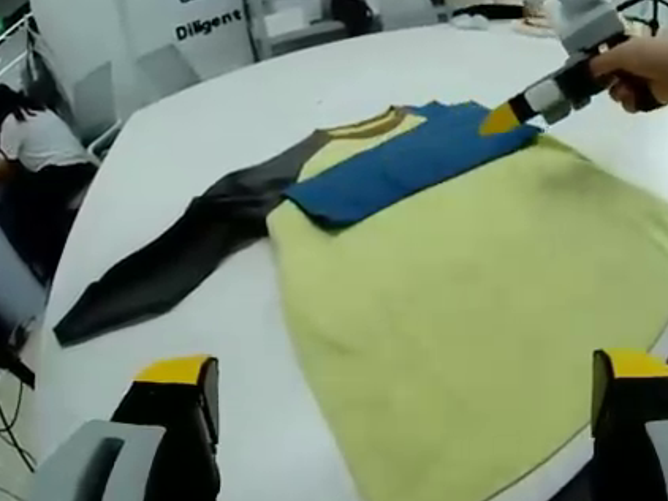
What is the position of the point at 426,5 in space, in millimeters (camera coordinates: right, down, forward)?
(568, -1679, 1794)

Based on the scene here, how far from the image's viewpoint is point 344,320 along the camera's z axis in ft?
0.747

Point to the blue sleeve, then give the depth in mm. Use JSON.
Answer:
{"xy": [401, 158], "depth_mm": 348}

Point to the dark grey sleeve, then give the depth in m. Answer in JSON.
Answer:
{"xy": [171, 264], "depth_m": 0.295}

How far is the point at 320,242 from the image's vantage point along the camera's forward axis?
0.282 m

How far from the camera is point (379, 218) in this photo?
29.1cm

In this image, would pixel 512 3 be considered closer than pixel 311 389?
No

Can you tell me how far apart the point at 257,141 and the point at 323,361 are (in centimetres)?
36.9

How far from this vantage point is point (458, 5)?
45.25 inches

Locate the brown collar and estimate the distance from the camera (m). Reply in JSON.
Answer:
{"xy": [368, 127], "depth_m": 0.427}

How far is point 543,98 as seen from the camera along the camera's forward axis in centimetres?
24.9

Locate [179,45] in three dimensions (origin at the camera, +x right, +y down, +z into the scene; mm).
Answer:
(-1266, -1473, 2018)

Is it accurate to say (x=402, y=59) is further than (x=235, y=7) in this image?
No

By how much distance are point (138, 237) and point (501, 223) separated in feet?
1.295

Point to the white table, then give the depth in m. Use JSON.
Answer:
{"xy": [187, 130], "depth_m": 0.603}

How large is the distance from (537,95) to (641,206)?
15.7cm

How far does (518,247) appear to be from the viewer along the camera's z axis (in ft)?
0.768

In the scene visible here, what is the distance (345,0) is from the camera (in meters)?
1.894

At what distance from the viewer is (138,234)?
1.203 ft

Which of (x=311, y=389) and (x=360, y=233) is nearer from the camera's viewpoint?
(x=311, y=389)

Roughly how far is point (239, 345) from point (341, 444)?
0.103m
